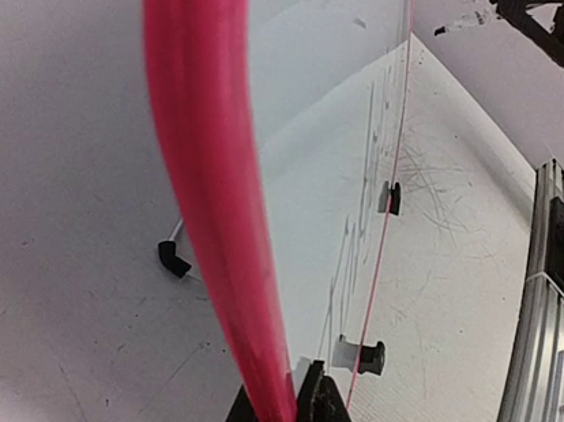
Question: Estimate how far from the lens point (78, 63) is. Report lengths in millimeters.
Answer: roughly 320 mm

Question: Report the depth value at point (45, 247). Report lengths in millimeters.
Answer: roughly 249 mm

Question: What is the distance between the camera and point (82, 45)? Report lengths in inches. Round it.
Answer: roughly 13 in

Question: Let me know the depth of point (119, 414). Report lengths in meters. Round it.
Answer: roughly 0.23 m

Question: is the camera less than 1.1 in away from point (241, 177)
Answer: no

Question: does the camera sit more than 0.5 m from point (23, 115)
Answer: no

